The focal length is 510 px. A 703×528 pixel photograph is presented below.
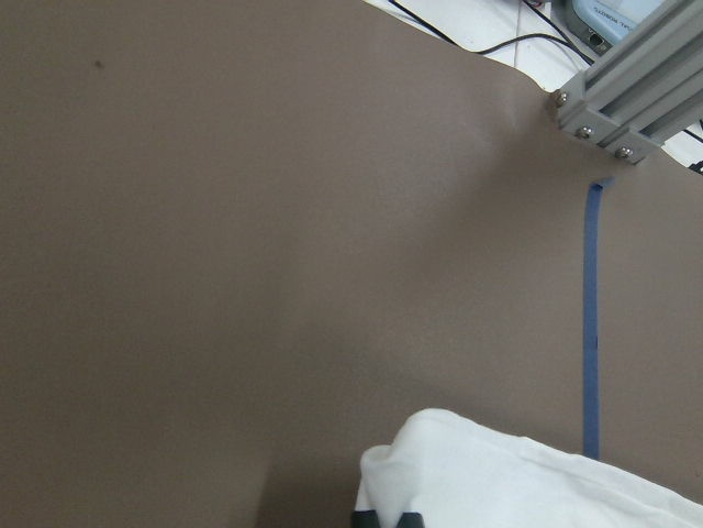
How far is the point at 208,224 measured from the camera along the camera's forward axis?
0.219 metres

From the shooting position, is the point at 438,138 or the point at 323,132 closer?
the point at 323,132

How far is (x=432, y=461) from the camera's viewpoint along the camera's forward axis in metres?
0.191

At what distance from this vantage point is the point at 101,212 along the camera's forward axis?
0.205m

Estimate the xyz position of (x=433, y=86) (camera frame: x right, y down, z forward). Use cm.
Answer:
(4.8, -10.6, 30.1)

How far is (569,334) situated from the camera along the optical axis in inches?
10.69

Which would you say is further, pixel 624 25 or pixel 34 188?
pixel 624 25

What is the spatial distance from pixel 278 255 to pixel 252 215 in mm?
22

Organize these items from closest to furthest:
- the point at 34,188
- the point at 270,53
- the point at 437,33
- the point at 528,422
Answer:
the point at 34,188
the point at 528,422
the point at 270,53
the point at 437,33

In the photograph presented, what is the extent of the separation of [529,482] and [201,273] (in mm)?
162

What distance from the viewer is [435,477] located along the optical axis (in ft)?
0.628

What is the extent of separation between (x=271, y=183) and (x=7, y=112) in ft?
0.359

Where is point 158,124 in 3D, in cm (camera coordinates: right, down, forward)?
(-8.6, -6.3, 22.7)

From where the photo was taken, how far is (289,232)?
0.232 meters

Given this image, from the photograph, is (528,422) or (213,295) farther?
(528,422)

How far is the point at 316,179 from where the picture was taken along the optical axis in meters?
0.248

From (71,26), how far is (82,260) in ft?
0.369

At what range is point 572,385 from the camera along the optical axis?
0.855 ft

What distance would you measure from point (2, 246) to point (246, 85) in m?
0.130

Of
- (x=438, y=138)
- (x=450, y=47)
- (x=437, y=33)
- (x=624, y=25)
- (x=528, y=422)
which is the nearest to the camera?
(x=528, y=422)

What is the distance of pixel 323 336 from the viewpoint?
221mm

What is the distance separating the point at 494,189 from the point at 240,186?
0.472ft

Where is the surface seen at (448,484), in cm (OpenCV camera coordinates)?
(3.7, 8.2, 19.4)
